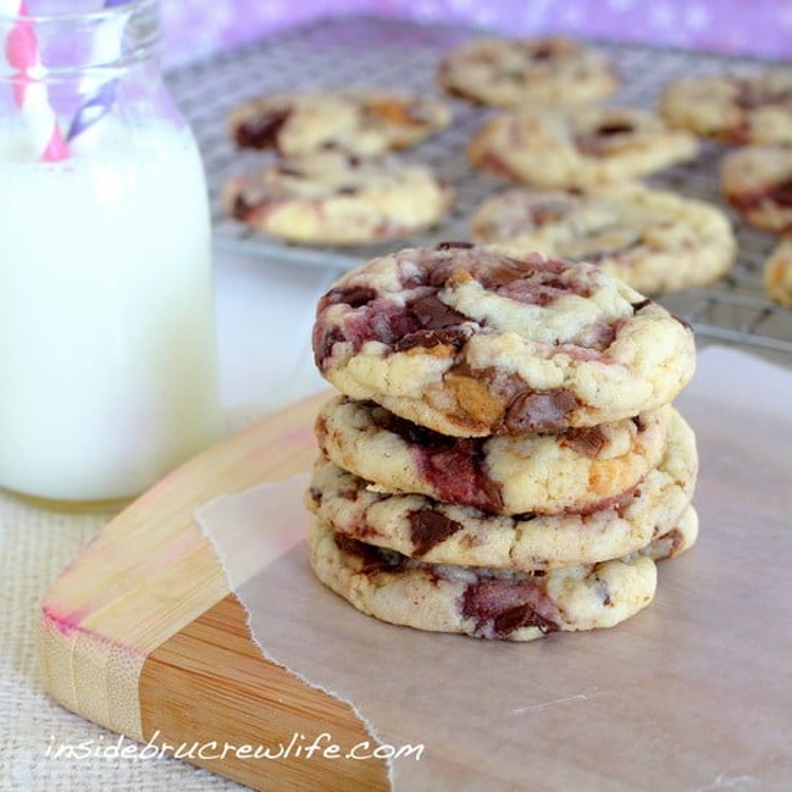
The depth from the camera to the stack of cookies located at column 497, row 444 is 39.4 cm.
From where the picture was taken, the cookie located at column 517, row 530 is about 39.4 cm away.
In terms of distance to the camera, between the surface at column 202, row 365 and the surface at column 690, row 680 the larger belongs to the surface at column 202, row 365.
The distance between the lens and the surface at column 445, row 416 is 38.3 cm.
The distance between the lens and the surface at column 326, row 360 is 39.8 cm.
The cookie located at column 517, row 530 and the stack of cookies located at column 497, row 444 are 1.7 cm apart.
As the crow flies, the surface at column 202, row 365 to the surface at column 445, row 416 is 11.6 cm.
